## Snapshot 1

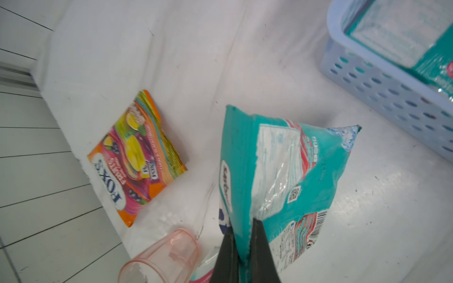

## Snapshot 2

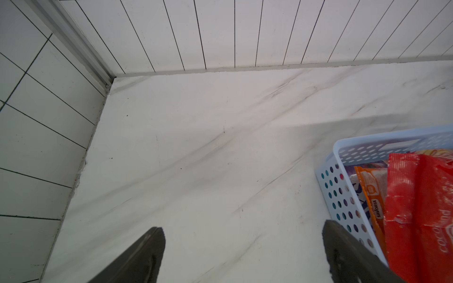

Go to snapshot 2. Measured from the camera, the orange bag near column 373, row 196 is 20.0 cm away.
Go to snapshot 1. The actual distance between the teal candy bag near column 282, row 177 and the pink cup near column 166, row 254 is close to 18.1 cm.
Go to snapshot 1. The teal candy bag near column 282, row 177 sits 9.6 cm from the camera.
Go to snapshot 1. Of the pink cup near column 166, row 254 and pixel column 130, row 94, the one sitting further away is pixel column 130, row 94.
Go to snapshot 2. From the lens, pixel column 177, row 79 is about 39.0 cm away.
